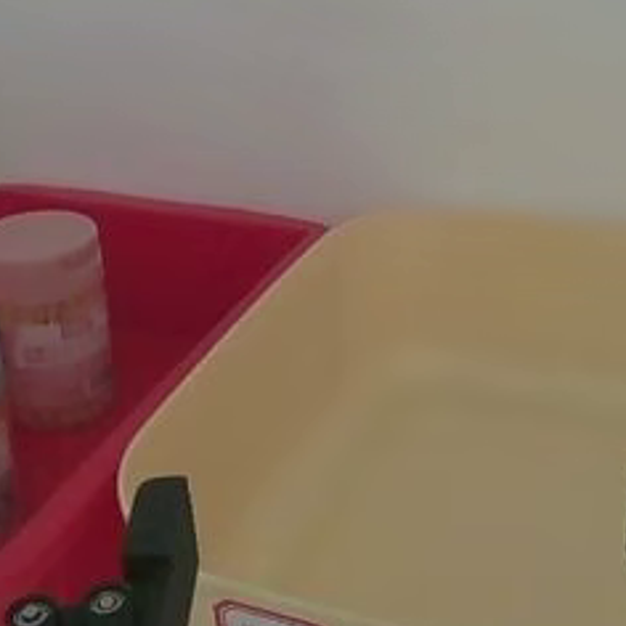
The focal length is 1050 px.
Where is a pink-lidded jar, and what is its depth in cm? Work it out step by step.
Position in the image: (38, 258)
Edge pixels: (28, 212), (71, 425)
Size in pixels = √((71 − 28)² + (425 − 212)²) = 217 px
Real size ≈ 8.9 cm
Depth = focal length × real size ÷ size in pixels = 1050 × 8.9 ÷ 217 = 43.1 cm
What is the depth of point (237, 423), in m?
0.357
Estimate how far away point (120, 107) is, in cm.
48.4
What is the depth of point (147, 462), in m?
0.300
